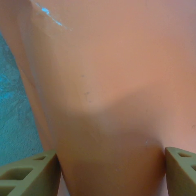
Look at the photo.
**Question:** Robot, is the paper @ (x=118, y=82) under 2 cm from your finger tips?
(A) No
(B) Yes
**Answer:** (A) No

